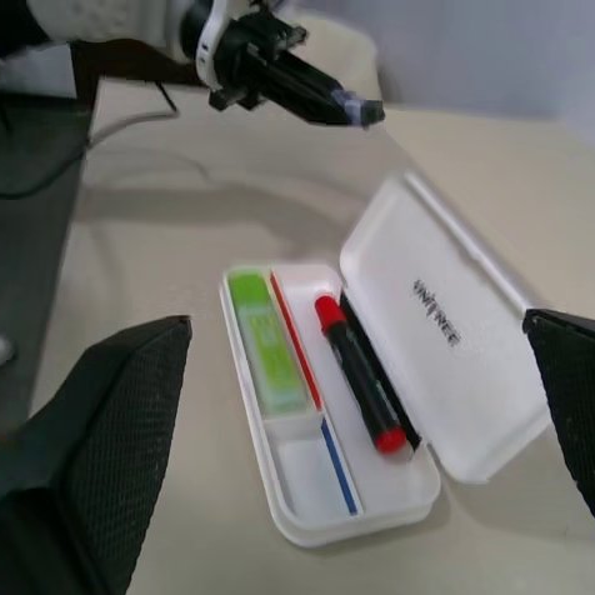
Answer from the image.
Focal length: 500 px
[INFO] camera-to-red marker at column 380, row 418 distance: 26 cm
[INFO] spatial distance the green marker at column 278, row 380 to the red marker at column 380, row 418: 6 cm
